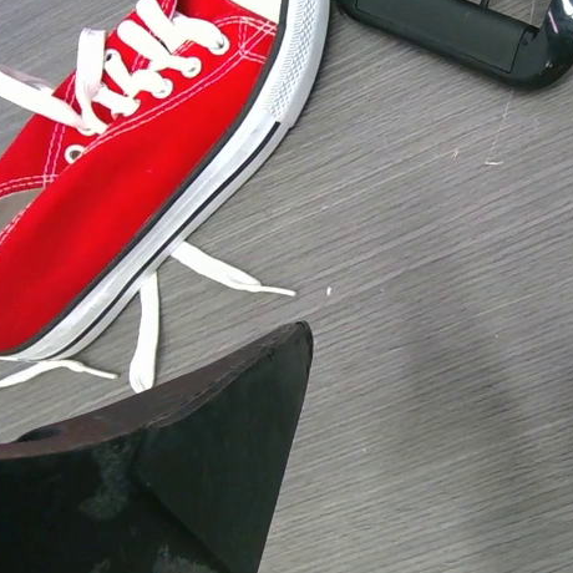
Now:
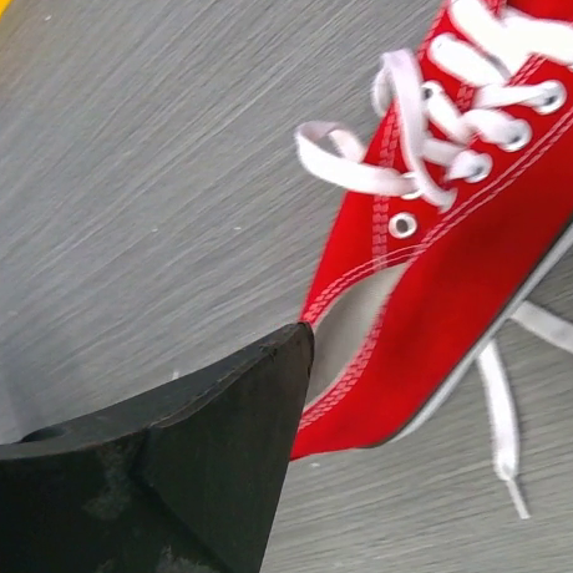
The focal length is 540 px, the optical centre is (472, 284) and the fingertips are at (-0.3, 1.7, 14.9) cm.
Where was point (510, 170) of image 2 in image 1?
[154, 111]
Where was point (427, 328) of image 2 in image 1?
[71, 230]
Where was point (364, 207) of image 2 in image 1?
[45, 133]
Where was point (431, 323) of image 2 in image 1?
[75, 227]
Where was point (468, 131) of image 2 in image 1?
[132, 85]
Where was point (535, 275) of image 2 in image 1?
[175, 210]
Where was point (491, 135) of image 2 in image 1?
[146, 87]
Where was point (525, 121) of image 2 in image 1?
[170, 80]
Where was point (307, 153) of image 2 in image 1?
out of view
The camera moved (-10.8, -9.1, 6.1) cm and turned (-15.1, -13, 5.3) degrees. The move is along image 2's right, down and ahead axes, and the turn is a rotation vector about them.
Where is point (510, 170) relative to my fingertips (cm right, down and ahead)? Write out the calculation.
Same point in image 1: (154, 111)
Lens distortion: small
With the camera's turn undone = (154, 111) rotated by (15.1, 13, -5.3) degrees = (256, -8)
Disparity in x = 256 − 510 = -254 px
Pixels from centre = 256 − 472 = -216 px
Depth = (focal length × move right − pixels from centre × move ahead) ÷ disparity = (540 × (-10.8) − (-216) × 6.1) ÷ (-254) = (-5832 − (-1317.6)) ÷ (-254) = -4514.4 ÷ (-254) = 17.8 cm
Right of the camera = (x − centre x) × depth ÷ focal length = (510 − 472) × 17.8 ÷ 540 = 1.3 cm
Down from the camera = (y − centre y) × depth ÷ focal length = (170 − 284) × 17.8 ÷ 540 = -3.8 cm
Offset = (right, down, depth) − fingertips = (1.3, -3.8, 17.8) − (-0.3, 1.7, 14.9) = (1.6, -5.5, 2.9) cm
Would the fingertips close on that exact spot? no
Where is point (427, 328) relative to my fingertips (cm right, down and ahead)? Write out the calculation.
Same point in image 1: (71, 230)
Lens distortion: small
With the camera's turn undone = (71, 230) rotated by (15.1, 13, -5.3) degrees = (213, 126)
Disparity in x = 213 − 427 = -214 px
Pixels from centre = 213 − 472 = -259 px
Depth = (focal length × move right − pixels from centre × move ahead) ÷ disparity = (540 × (-10.8) − (-259) × 6.1) ÷ (-214) = (-5832 − (-1579.9)) ÷ (-214) = -4252.1 ÷ (-214) = 19.9 cm
Right of the camera = (x − centre x) × depth ÷ focal length = (427 − 472) × 19.9 ÷ 540 = -1.7 cm
Down from the camera = (y − centre y) × depth ÷ focal length = (328 − 284) × 19.9 ÷ 540 = 1.6 cm
Offset = (right, down, depth) − fingertips = (-1.7, 1.6, 19.9) − (-0.3, 1.7, 14.9) = (-1.4, -0.1, 5.0) cm
Would the fingertips close on that exact spot? no
